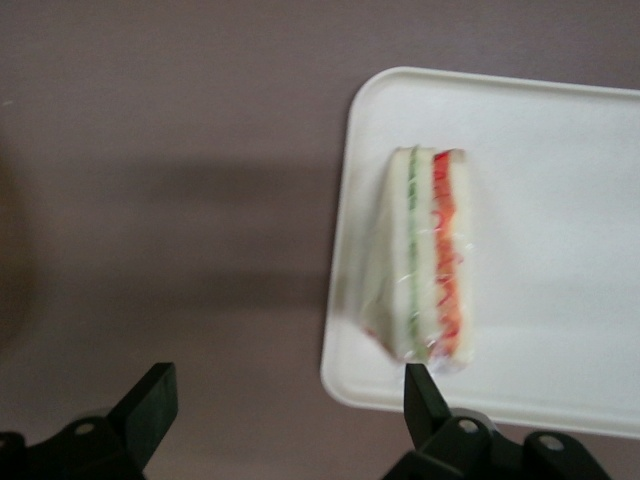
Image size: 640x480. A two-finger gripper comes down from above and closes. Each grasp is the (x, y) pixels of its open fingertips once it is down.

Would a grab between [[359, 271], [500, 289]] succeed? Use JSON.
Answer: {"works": true}

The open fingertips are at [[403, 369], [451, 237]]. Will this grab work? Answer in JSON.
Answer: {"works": false, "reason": "slips"}

